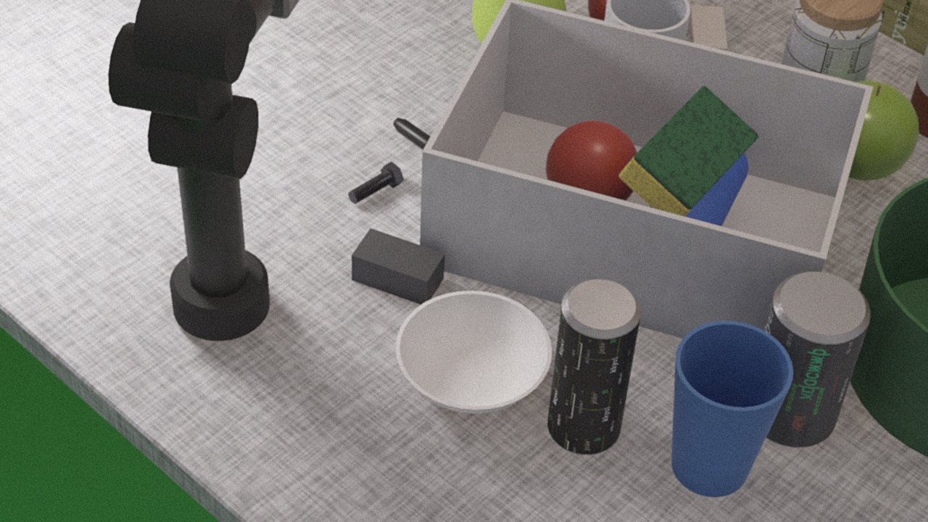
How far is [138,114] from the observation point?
1.406 metres

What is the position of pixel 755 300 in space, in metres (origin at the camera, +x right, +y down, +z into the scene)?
(0.212, 0.029, 1.199)

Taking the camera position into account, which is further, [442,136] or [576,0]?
[576,0]

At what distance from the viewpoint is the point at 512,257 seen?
125.4 cm

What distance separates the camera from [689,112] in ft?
4.068

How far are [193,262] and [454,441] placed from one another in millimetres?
230

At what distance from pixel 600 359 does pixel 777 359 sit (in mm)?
121

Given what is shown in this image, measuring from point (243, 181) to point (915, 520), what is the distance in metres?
0.591

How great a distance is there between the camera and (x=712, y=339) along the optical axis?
1122mm

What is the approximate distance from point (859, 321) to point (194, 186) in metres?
0.462

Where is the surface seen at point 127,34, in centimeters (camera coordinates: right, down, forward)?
(-21.9, -14.7, 106.9)

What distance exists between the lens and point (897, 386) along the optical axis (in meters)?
1.164

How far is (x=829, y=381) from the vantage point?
112.8 cm

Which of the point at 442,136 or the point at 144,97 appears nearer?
the point at 144,97

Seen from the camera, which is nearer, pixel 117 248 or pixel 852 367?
pixel 852 367

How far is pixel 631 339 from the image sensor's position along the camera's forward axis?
1.092 m

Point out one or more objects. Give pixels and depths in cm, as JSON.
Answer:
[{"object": "bowl", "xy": [473, 351], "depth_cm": 123.0}, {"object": "can", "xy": [592, 365], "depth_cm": 109.7}]

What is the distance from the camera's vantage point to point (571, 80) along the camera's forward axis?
4.503ft
